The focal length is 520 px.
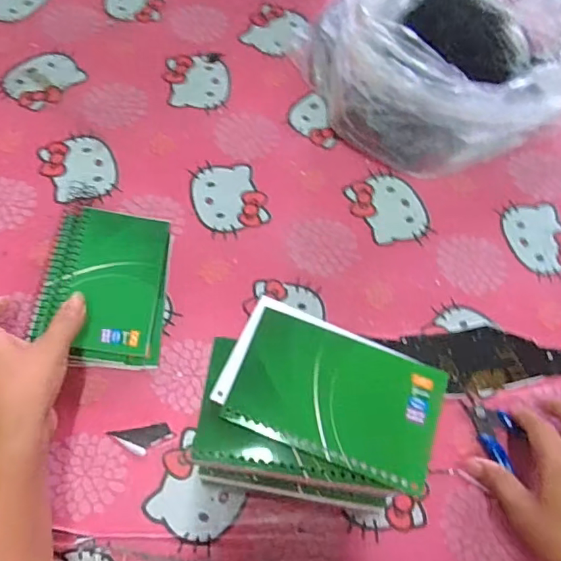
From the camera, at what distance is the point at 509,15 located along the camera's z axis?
58.6 centimetres

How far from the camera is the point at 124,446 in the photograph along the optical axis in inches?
16.54

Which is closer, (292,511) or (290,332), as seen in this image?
(290,332)

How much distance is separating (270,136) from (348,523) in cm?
38.2

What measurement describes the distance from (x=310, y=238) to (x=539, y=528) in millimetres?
297

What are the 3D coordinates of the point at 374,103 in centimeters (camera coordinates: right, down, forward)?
(8.9, -16.9, 49.4)

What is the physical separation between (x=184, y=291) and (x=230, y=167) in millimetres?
146

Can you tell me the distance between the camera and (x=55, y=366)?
36.4cm

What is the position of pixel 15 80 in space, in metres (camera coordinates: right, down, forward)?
(-0.296, -0.224, 0.568)

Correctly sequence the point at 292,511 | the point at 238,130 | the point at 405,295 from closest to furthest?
the point at 292,511 → the point at 405,295 → the point at 238,130

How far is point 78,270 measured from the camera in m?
0.446

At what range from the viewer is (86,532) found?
1.288 feet

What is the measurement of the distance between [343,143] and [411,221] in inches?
4.48

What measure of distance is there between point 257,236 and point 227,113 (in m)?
0.158

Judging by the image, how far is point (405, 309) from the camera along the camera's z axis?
488mm

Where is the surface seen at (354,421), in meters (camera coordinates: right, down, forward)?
(0.046, 0.089, 0.330)

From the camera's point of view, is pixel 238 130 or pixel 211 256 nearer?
pixel 211 256

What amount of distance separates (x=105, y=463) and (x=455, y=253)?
37.2cm

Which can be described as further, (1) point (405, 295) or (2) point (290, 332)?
(1) point (405, 295)

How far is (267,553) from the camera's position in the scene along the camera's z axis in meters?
0.398

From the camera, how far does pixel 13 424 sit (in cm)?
33.4

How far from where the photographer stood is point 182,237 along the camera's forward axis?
0.500 m

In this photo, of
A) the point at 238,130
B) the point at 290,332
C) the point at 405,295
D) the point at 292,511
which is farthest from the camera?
the point at 238,130
